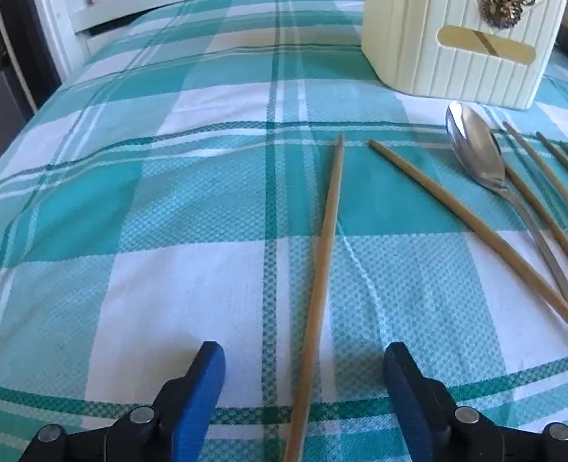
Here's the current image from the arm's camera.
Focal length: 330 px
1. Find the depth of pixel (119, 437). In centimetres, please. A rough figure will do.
6 centimetres
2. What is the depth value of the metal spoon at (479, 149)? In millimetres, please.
177 millimetres
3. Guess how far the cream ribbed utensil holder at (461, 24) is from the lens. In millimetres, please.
191 millimetres
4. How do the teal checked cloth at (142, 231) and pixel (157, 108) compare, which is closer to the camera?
the teal checked cloth at (142, 231)
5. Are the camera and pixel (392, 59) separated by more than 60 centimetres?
no
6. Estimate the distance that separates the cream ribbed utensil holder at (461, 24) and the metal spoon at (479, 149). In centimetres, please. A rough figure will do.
11 centimetres
